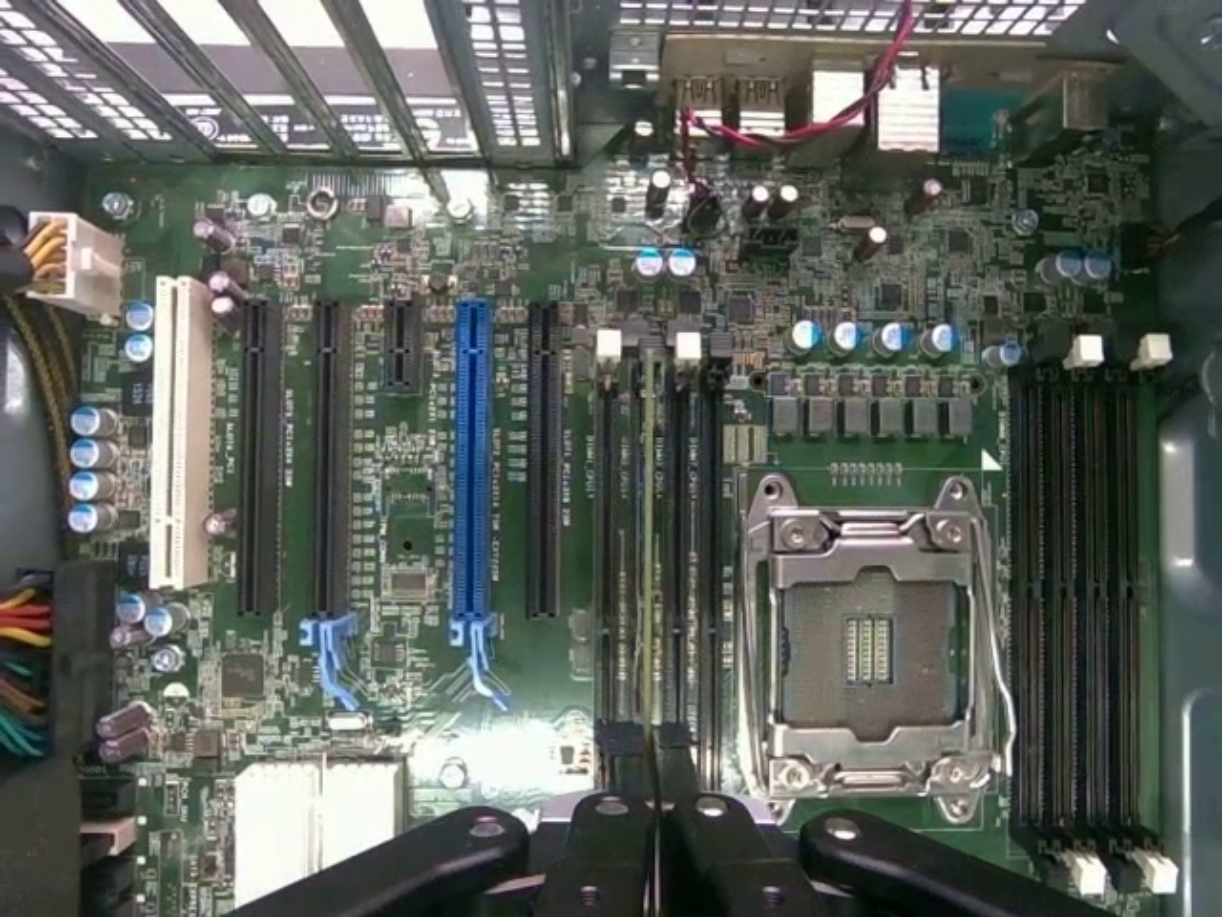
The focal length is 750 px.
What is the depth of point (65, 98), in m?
0.188
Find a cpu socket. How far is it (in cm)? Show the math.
Pixel: (871, 682)
Opposite edges: (872, 793), (878, 509)
Size in pixels = sqrt((878 - 872)^2 + (793 - 509)^2) = 284 px
True size: about 8.4 cm
Distance from the camera = focal length * true size / size in pixels = 750 * 8.4 / 284 = 22.2 cm
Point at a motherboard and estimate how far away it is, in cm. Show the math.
Pixel: (739, 453)
Opposite edges: (81, 524), (1154, 524)
Size in pixels = 1154 - 81 = 1073 px
True size: about 31.7 cm
Distance from the camera = focal length * true size / size in pixels = 750 * 31.7 / 1073 = 22.2 cm
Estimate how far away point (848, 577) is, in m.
0.218
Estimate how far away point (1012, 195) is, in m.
0.232
